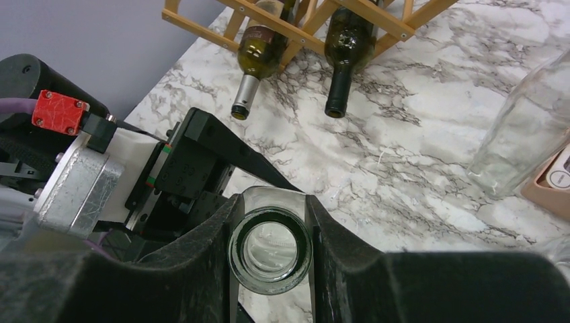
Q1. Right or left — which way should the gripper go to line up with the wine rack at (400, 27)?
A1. Right.

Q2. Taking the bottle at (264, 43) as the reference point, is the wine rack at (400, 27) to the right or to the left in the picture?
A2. Right.

